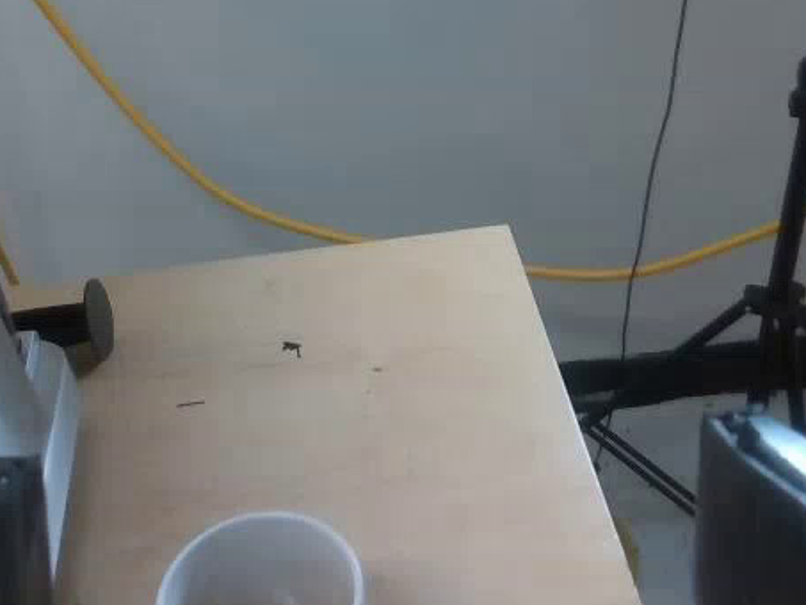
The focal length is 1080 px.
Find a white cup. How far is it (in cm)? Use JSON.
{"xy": [191, 582], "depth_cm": 43.8}
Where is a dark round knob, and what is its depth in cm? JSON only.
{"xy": [88, 322], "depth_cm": 64.9}
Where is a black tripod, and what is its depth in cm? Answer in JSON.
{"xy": [805, 177], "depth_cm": 104.3}
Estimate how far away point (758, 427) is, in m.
0.10
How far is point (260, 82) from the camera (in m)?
1.12
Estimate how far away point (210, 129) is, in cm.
115.6
